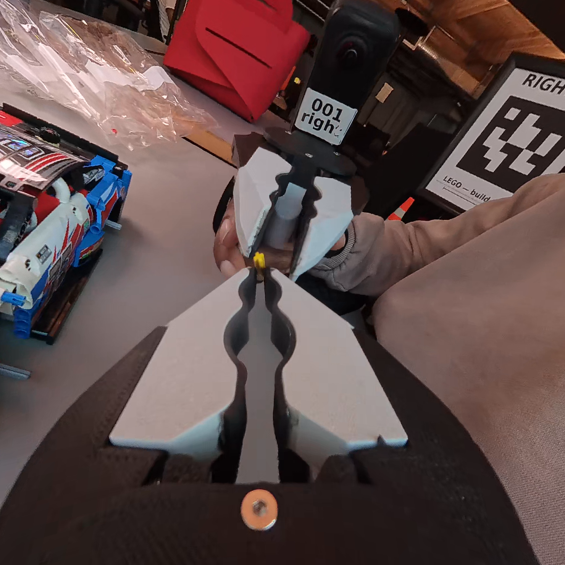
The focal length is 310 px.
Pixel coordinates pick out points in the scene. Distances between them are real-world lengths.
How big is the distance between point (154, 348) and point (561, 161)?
0.811 metres

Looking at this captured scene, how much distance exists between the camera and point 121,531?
0.043 meters

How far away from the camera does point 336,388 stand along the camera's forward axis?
0.248ft

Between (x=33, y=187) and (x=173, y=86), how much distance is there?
0.501 meters

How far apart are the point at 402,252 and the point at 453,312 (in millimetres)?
117

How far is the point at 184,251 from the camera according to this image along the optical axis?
312 millimetres

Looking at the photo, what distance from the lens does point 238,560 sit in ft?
0.137

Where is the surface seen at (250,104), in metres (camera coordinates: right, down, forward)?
(-0.097, -0.502, 0.903)

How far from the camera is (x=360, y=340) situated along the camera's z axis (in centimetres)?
9.2

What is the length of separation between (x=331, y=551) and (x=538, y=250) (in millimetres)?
325

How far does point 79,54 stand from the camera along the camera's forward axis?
45.3 centimetres

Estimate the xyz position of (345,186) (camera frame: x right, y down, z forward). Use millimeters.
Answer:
(40, -62, 209)

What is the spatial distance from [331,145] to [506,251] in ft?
0.624

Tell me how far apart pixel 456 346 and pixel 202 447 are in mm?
253

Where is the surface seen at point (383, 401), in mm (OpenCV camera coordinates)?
(24, 29, 73)

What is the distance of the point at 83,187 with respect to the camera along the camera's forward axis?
0.700 ft

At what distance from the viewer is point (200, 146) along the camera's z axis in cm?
61.1

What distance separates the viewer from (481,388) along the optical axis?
0.740ft
